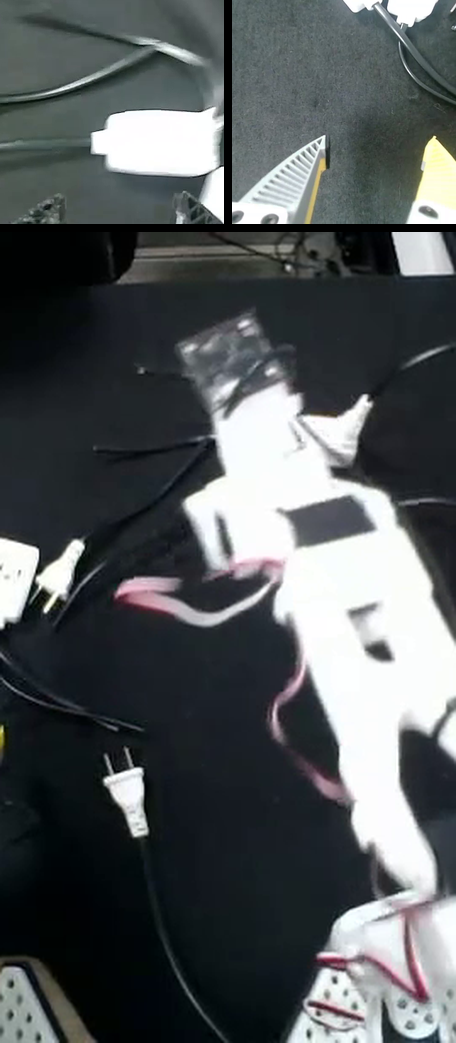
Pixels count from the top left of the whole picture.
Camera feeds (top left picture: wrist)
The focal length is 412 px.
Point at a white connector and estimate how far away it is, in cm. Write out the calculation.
Position in the image: (157, 143)
Endpoints: (157, 110), (160, 175)
Size in pixels = sqrt((160 - 157)^2 + (175 - 110)^2) = 65 px
Actual size: about 3.2 cm
Depth = focal length * actual size / size in pixels = 412 * 3.2 / 65 = 20.3 cm
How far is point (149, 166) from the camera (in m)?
0.199
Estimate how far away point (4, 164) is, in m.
0.207
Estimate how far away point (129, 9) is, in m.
0.227
